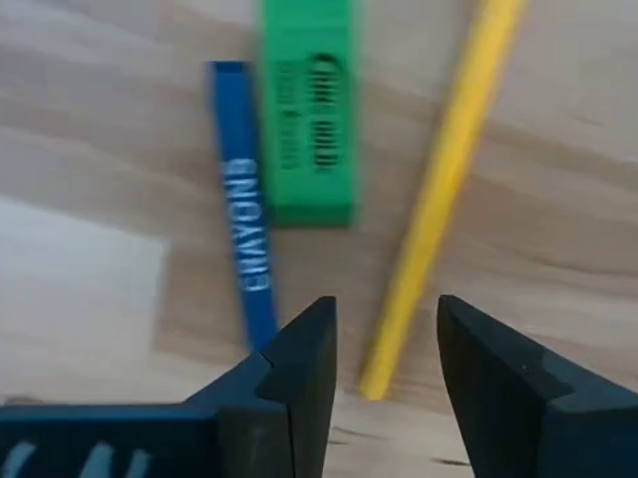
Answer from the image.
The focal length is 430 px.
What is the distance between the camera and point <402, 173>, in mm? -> 105 mm
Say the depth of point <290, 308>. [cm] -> 11.7 cm
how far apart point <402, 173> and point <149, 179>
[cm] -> 6.1 cm
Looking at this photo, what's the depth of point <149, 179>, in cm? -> 10.6 cm
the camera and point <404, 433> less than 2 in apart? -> Nope
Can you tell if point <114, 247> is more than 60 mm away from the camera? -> Yep
